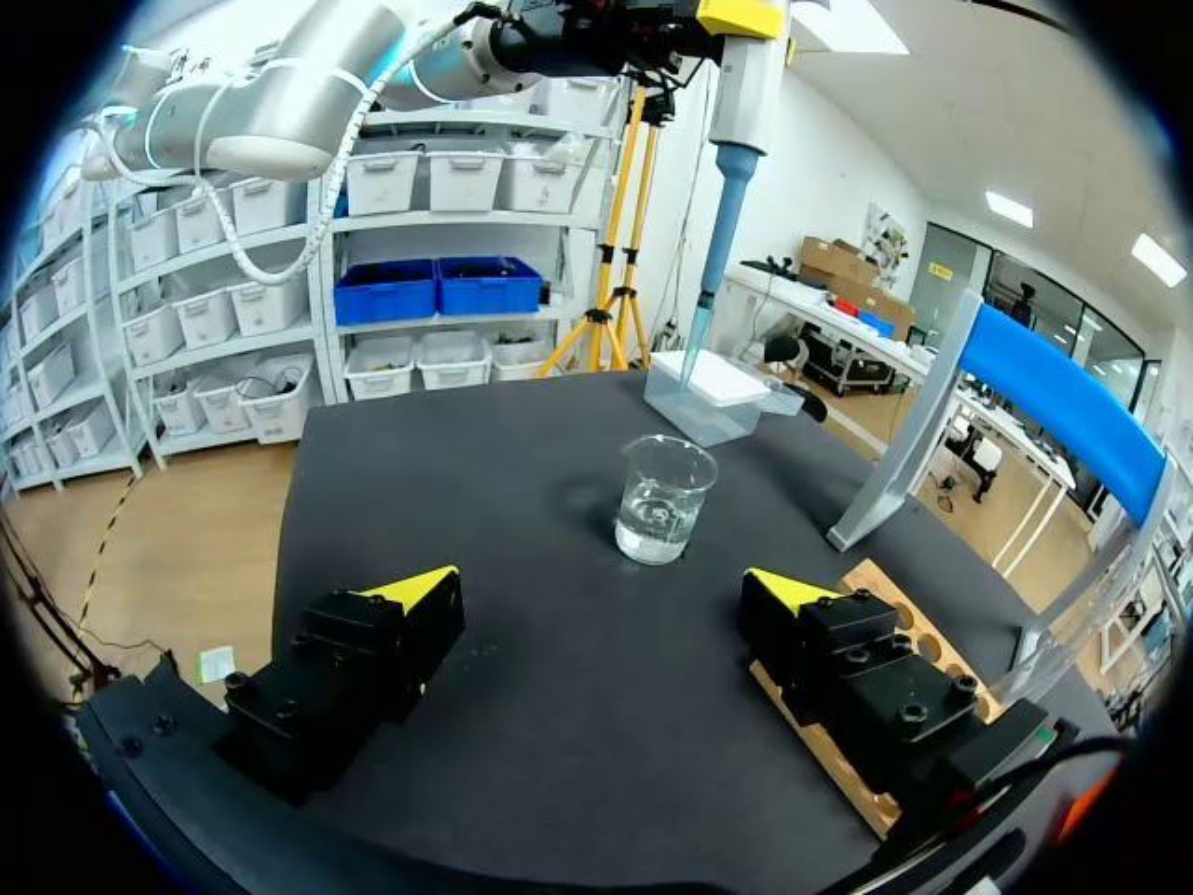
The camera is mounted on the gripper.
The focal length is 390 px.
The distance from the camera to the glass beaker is 27.6 cm.
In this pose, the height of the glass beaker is 8.0 cm.
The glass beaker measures 5.6 cm across.
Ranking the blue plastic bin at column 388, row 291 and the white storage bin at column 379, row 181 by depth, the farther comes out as the blue plastic bin.
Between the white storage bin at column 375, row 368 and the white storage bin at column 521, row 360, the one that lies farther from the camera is the white storage bin at column 521, row 360.
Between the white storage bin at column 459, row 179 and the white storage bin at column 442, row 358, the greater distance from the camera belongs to the white storage bin at column 442, row 358.
